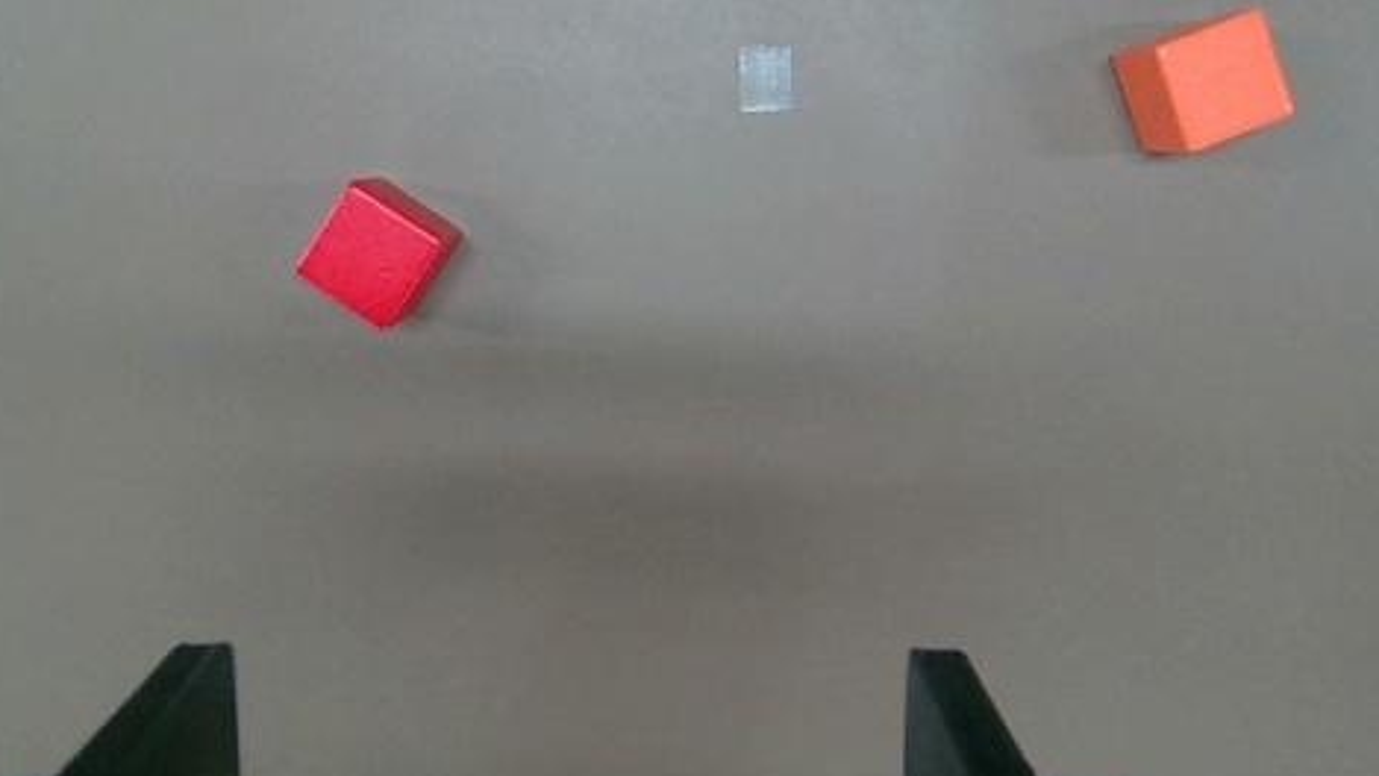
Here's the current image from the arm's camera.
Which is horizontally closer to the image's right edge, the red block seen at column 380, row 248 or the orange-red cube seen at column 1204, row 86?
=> the orange-red cube
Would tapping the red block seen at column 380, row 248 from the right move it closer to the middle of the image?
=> no
